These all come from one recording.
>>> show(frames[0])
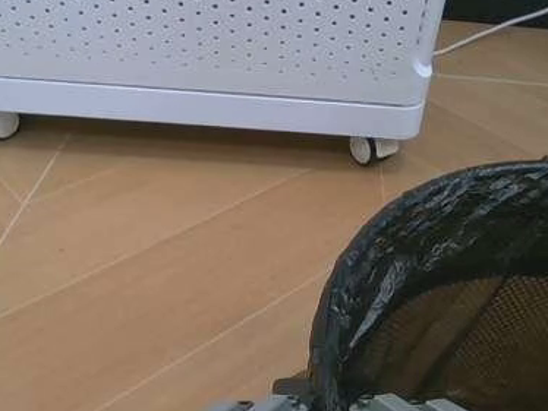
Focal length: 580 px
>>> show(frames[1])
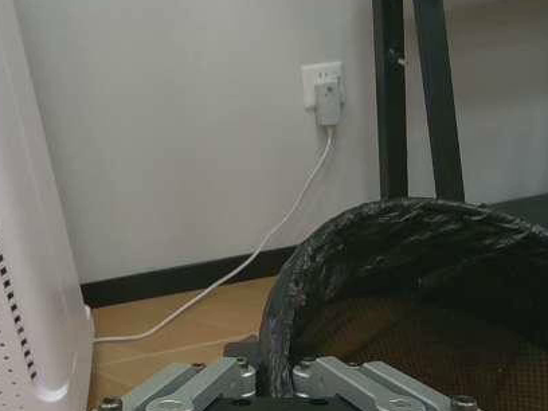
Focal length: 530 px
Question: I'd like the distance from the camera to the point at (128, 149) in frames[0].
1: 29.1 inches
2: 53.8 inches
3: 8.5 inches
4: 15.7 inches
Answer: 1

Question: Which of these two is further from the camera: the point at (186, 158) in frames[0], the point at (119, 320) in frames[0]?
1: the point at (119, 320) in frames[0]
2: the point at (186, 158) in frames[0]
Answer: 2

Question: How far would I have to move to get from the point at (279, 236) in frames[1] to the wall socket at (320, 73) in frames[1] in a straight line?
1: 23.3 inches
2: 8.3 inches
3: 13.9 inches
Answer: 3

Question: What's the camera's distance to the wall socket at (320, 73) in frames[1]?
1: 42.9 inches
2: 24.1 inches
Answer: 1

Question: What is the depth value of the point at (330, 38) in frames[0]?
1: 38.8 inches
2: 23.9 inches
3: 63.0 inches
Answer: 2

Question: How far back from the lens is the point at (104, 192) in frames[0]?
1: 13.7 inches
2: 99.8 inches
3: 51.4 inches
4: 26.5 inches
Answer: 4

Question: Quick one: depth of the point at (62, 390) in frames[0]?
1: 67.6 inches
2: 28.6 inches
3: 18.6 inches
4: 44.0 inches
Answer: 3

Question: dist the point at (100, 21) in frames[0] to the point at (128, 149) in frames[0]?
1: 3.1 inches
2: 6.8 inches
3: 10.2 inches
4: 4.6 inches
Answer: 2

